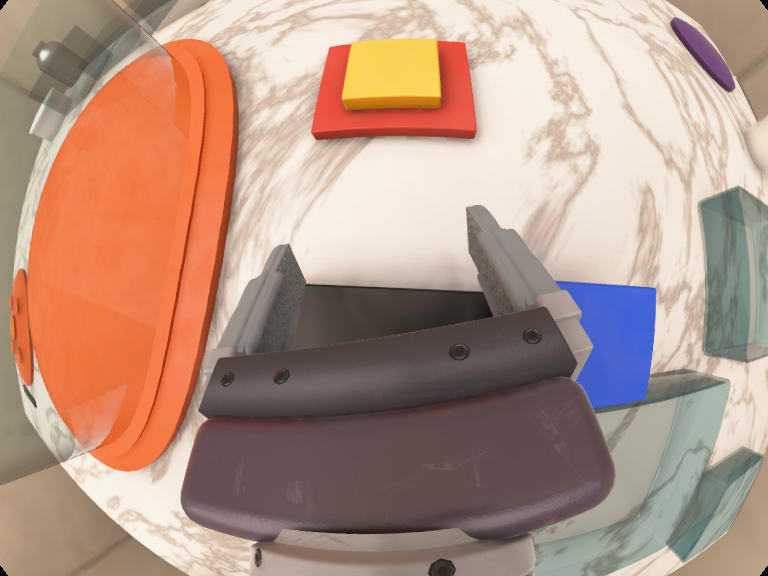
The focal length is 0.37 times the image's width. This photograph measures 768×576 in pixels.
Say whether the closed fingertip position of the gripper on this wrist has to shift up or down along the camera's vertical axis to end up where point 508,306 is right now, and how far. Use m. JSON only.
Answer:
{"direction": "down", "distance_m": 0.029}

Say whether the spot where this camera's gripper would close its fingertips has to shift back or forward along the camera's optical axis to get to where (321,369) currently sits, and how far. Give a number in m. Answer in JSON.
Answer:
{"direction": "back", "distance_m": 0.087}

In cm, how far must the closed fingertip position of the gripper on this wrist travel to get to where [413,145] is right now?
12.1

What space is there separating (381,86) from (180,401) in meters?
0.346

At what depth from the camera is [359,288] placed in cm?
18.8

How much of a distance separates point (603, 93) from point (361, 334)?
358 mm

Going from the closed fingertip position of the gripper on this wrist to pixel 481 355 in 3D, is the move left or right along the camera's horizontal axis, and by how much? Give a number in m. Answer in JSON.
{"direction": "right", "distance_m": 0.023}

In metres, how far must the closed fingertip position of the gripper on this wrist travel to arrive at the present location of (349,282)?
0.074

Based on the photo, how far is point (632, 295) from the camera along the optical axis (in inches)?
4.68

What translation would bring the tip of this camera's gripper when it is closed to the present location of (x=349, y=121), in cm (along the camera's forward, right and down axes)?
(5.9, -2.7, -11.7)

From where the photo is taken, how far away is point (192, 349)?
221mm

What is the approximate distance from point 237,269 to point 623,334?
291 millimetres

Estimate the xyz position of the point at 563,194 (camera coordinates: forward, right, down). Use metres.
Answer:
(0.202, 0.154, -0.080)

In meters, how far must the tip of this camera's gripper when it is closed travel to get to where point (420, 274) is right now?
0.069

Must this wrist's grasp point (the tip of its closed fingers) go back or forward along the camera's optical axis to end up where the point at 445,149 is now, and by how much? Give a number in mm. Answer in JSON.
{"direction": "forward", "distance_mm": 64}

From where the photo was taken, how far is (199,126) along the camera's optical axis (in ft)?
0.722

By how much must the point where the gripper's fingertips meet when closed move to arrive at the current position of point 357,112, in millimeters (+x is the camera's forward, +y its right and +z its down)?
(59, -20, -126)

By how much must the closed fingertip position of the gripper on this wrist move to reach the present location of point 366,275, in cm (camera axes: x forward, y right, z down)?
(6.6, -1.1, 1.3)

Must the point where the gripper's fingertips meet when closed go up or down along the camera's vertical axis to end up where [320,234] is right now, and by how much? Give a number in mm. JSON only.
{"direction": "up", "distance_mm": 20}

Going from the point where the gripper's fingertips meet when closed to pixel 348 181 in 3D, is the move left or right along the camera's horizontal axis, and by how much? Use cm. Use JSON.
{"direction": "left", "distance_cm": 2.7}
